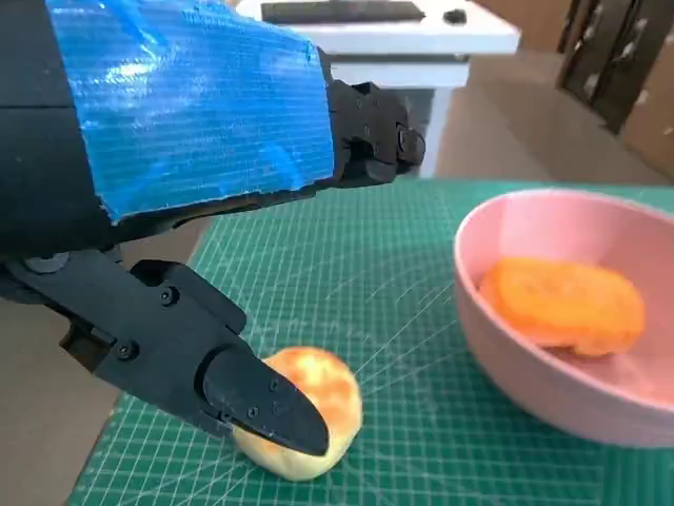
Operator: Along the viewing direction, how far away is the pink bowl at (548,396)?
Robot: approx. 0.203 metres
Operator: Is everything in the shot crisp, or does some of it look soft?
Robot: Some of it looks blurry
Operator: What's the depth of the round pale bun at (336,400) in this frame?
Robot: approx. 0.237 metres
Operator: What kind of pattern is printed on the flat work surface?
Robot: It has a grid of thin, pale lines.
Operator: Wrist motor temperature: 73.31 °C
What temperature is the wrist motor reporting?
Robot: The wrist motor is reporting 73.31 °C.
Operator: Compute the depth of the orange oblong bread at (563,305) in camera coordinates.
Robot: approx. 0.277 metres
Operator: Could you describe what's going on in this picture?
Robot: A black robotic gripper reaches in from the left over a green surface, with one finger in front of a round, bun-like object. To the right is a pink bowl holding an oblong orange item. A white piece of furniture or equipment and a bare floor are visible in the background.
